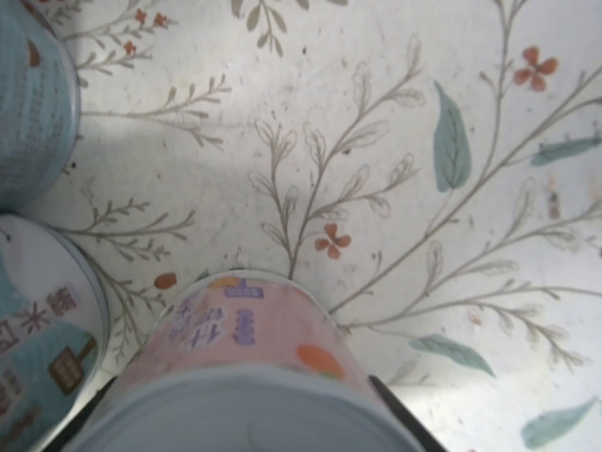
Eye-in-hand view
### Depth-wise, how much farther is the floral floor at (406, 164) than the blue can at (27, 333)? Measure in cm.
The difference in camera distance, the floral floor at (406, 164) minus the blue can at (27, 333), is 5.2 centimeters.

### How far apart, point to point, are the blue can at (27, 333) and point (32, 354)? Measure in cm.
A straight line from the blue can at (27, 333) to point (32, 354) would be 0.5 centimeters long.

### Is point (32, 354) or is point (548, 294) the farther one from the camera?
Given point (32, 354) and point (548, 294), the farther one from the lens is point (548, 294).

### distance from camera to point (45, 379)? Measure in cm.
Measured from the camera, point (45, 379) is 6.2 centimeters away.

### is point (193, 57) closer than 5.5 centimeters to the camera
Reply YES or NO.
NO

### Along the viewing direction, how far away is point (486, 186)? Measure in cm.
The camera sees point (486, 186) at a depth of 11.8 centimeters.

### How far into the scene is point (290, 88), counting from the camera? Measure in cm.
The camera depth at point (290, 88) is 10.2 centimeters.

